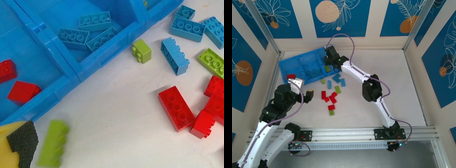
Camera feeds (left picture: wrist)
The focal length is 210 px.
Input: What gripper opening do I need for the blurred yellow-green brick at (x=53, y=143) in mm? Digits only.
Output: 31
